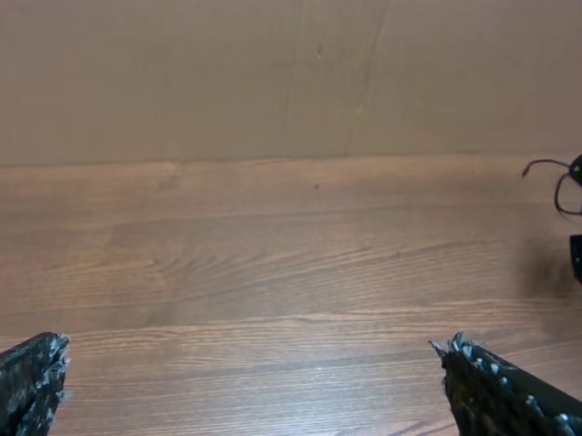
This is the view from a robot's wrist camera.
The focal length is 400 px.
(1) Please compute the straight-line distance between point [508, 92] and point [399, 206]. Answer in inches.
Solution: 13.2 inches.
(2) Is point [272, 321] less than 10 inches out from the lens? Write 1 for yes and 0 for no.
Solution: 0
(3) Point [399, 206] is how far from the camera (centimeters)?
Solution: 79.0 centimeters.
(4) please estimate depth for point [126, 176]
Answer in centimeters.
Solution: 76.4 centimeters.
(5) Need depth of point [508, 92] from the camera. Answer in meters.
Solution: 0.841 meters.
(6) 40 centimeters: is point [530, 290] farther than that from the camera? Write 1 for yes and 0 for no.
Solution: 1
